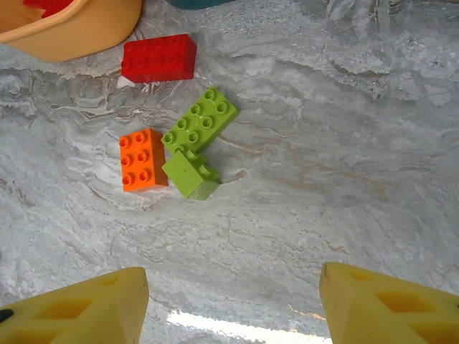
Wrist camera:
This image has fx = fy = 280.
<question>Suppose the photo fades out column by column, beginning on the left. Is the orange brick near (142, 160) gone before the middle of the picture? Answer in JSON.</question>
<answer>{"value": "yes"}</answer>
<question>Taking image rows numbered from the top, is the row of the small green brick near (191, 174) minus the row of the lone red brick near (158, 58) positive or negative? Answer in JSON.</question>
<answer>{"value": "positive"}</answer>
